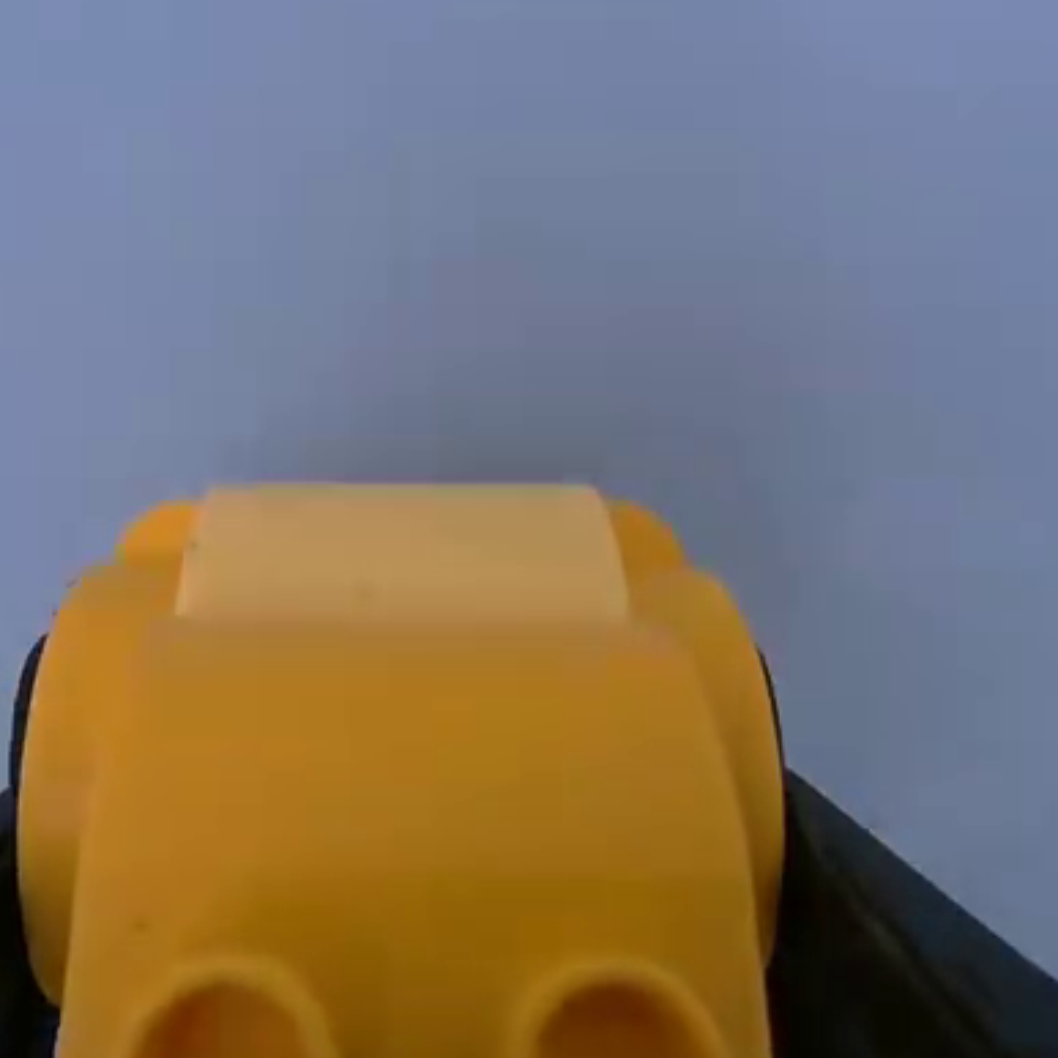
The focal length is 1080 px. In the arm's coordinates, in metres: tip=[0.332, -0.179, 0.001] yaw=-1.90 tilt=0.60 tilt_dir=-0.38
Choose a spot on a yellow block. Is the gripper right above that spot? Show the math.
Yellow block: at (416, 818)
Going straight down, the gripper lands at: (399, 840)
Gap right in the picture ≈ 0.001 m
Gap up in the picture ≈ 0.008 m
Picture right, in the arm's axes = (cos(yaw), sin(yaw)) = (cos(-1.90), sin(-1.90)) = (-0.323, -0.946)
Picture up, in the arm's axes = (-sin(yaw), cos(yaw)) = (0.946, -0.323)
Move = gap right × picture right + gap up × picture up = 0.001 × (-0.323, -0.946) + 0.008 × (0.946, -0.323) = (0.007, -0.004) m
Goal = tip + move = (0.332, -0.179) + (0.007, -0.004) = (0.339, -0.183) m
Length of the move = √(0.007² + (-0.004)²) = 0.008 m
Lined up (within 0.02 m)? 0.008 < 0.02, so yes
